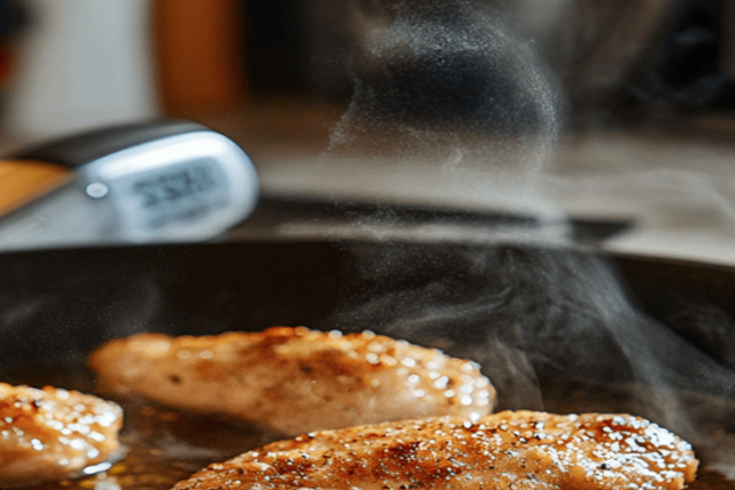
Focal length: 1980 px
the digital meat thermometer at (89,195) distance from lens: 56.6 centimetres
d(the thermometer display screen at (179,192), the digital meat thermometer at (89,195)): 2.9 centimetres
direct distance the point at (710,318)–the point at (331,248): 10.8 centimetres
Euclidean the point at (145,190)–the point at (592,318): 13.3 centimetres
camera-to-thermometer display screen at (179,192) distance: 57.9 centimetres
